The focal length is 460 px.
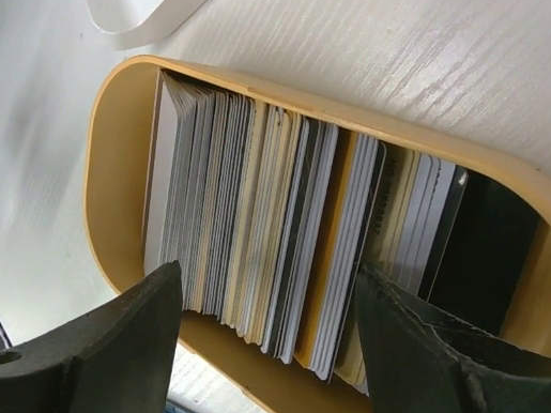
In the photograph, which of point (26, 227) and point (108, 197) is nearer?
point (108, 197)

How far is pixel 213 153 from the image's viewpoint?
15.9cm

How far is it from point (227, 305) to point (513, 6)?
13.3 centimetres

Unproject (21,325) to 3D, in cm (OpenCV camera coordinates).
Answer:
(-20.5, 9.6, 36.7)

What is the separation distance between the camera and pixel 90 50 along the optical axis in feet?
0.861

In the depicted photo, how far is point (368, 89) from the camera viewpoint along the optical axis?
0.543ft

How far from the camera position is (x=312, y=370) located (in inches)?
6.01

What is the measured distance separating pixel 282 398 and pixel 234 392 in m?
0.079

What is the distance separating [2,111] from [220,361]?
0.912ft

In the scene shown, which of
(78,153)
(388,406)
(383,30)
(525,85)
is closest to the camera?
(388,406)

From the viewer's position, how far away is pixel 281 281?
15.4cm

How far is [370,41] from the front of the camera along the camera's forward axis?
163 millimetres

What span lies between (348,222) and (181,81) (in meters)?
0.081

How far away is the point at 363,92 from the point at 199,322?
0.352ft

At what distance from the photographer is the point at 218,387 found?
0.767ft

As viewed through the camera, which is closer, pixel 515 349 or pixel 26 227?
pixel 515 349

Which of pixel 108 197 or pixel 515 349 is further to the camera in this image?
pixel 108 197

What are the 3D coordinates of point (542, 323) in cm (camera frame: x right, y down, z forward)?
(7.6, 3.3, 13.0)

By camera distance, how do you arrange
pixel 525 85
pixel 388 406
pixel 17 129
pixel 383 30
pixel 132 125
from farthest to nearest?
1. pixel 17 129
2. pixel 132 125
3. pixel 383 30
4. pixel 525 85
5. pixel 388 406

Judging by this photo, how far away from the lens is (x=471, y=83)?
0.476 ft

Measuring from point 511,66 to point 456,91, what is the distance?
0.017 m

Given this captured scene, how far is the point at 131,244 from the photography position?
0.692 feet

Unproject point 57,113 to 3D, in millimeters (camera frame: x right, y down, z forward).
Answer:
(-138, -59, 292)
